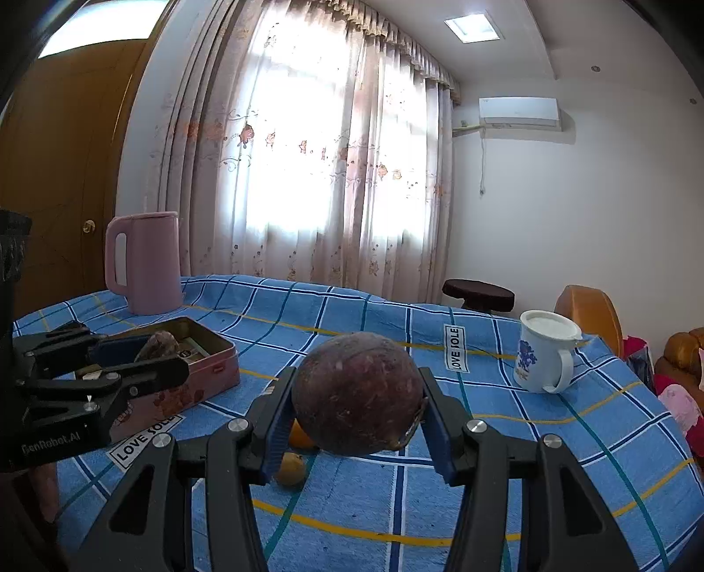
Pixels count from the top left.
Quick check: how far is the surface at <364, 77> from the surface at <537, 133>? No need to be exact. Use a full sentence.
Measured in 3D, the distance from the surface at <364, 77> to the surface at <537, 133> is 1.6 m.
closer to camera: the surface at <457, 95> or the surface at <309, 519>? Use a full sentence.
Of the surface at <457, 95> and the surface at <309, 519>, the camera is closer to the surface at <309, 519>.
Would you say the surface at <492, 119> or the surface at <364, 77> is farther from the camera? Use a full sentence.
From the camera's viewpoint, the farther of the surface at <492, 119> and the surface at <364, 77> is the surface at <492, 119>.
